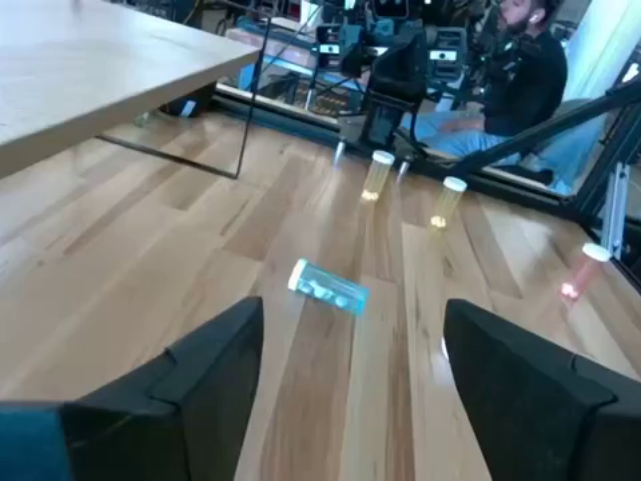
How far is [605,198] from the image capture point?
26.82 inches

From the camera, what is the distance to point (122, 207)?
0.397 m

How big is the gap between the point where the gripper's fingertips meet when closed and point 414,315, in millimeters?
279

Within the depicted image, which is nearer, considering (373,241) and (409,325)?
(409,325)

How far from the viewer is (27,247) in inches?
12.54

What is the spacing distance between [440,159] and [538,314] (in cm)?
35.3

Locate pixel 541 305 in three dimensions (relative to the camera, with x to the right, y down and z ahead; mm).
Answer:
(232, 68, 449)

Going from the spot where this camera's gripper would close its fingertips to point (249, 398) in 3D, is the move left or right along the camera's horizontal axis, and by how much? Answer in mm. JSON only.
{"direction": "left", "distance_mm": 26}

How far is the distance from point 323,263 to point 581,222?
527mm

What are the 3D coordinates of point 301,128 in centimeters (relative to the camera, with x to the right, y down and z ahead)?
(-3.2, -18.3, 71.4)

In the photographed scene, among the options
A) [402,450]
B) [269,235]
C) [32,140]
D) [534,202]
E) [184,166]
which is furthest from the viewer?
[534,202]

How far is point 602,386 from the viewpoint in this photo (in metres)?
0.064

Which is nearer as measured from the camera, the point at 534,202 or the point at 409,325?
the point at 409,325

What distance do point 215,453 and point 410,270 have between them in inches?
15.17

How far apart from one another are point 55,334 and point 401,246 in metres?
0.335

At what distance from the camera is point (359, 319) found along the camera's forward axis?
35.2 centimetres

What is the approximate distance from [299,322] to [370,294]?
8.4 centimetres

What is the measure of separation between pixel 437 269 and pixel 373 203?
5.62 inches

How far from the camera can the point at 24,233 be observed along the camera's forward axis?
332mm

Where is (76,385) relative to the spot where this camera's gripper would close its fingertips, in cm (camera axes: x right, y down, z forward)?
(-14.6, 6.0, 12.9)

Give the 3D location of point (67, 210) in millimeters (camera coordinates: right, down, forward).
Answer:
(-217, -26, 370)

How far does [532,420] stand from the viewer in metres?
0.071

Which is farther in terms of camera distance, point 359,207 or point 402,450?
point 359,207

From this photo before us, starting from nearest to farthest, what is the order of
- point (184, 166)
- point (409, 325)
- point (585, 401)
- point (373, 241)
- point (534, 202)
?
point (585, 401) < point (409, 325) < point (373, 241) < point (184, 166) < point (534, 202)

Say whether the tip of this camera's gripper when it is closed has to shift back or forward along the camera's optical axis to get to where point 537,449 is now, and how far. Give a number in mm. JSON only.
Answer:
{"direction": "back", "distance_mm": 40}

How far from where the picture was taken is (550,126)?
658mm

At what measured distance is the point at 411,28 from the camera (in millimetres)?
552
